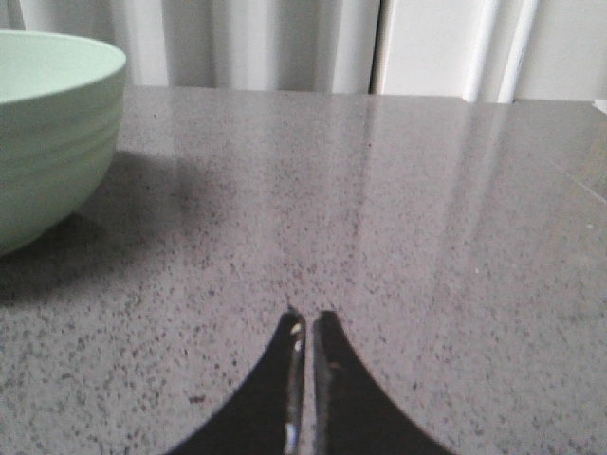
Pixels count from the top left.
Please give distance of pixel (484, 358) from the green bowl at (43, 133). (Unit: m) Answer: Approx. 0.222m
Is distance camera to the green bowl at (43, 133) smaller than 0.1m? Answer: Nope
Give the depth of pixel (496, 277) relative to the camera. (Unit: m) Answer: Approx. 0.273m
